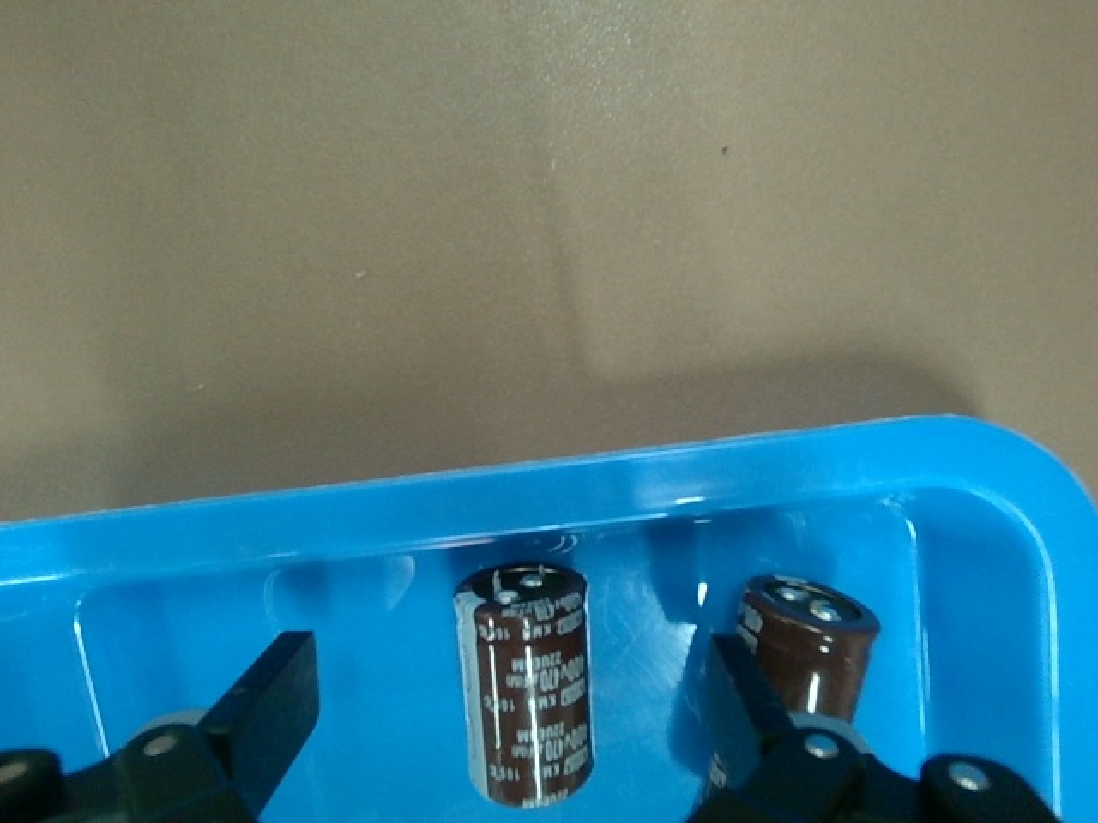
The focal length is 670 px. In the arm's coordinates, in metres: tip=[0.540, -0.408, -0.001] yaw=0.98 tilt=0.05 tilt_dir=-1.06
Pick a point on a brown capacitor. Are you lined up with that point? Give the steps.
Brown capacitor: at (525, 681)
Spot straight below the gripper: (512, 670)
Gap right in the picture: about 0.005 m
Gap up in the picture: about 0.011 m
Picture right, in the arm's axes = (cos(yaw), sin(yaw)) = (cos(0.98), sin(0.98)) = (0.557, 0.830)
Picture up, in the arm's axes = (-sin(yaw), cos(yaw)) = (-0.830, 0.557)
Move = gap right * picture right + gap up * picture up = 0.005 * (0.557, 0.830) + 0.011 * (-0.830, 0.557) = (-0.006, 0.010) m
New position = tip + move = (0.540, -0.408) + (-0.006, 0.010) = (0.534, -0.398) m
Length of the move = sqrt((-0.006)^2 + 0.010^2) = 0.012 m
Lined up (within 0.02 m)? 0.012 < 0.02, so yes
